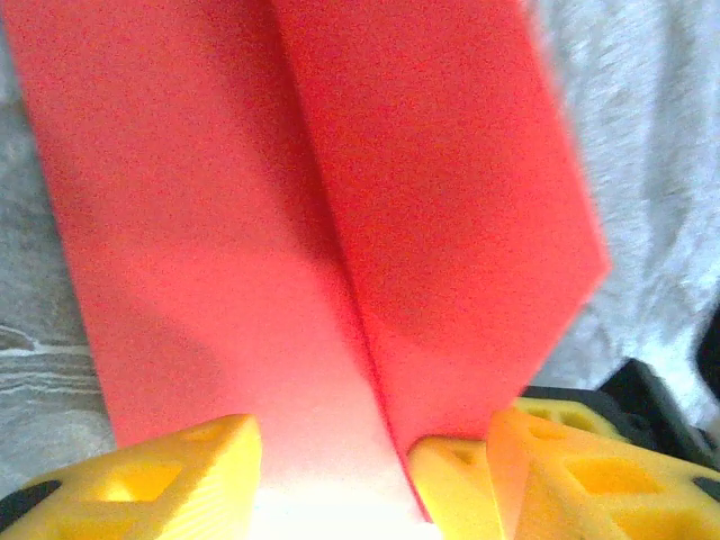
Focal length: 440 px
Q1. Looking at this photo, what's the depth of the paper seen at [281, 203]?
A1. 91 millimeters

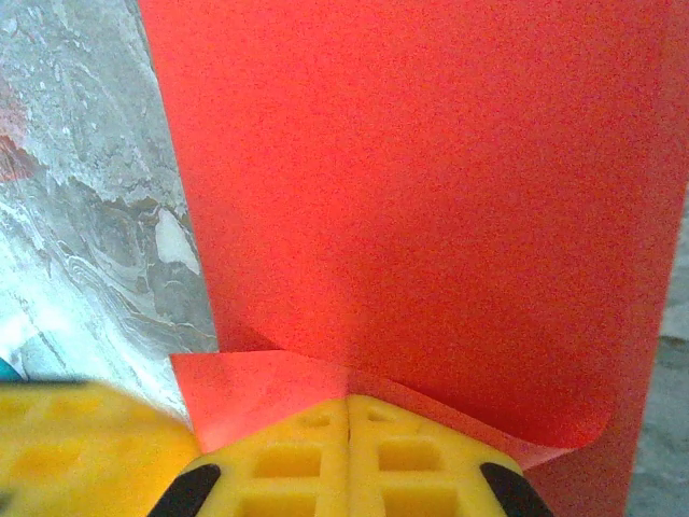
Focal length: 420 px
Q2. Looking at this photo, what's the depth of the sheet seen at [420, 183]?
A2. 66 millimeters

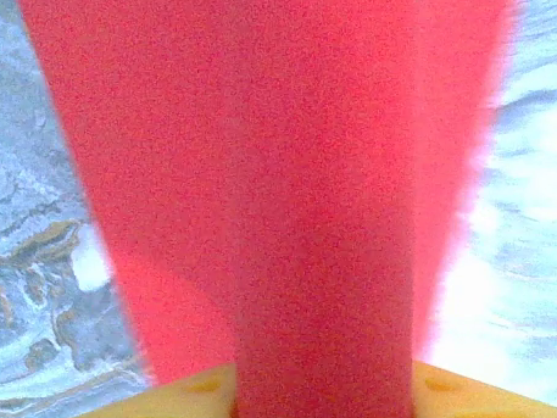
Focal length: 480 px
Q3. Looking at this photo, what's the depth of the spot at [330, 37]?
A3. 60 millimeters

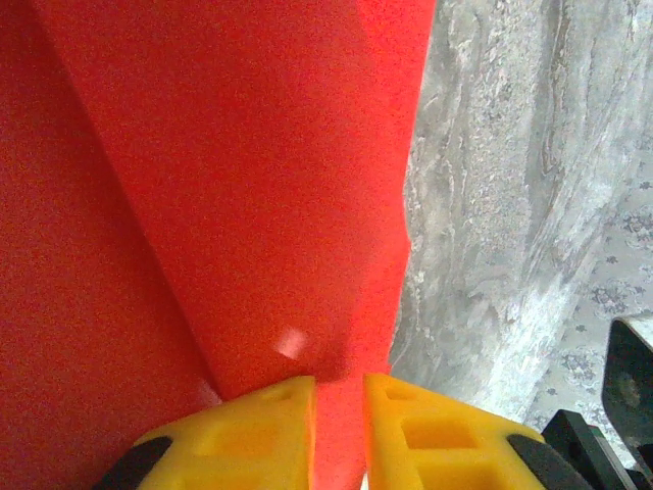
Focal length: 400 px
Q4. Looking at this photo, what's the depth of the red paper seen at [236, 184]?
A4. 62 millimeters

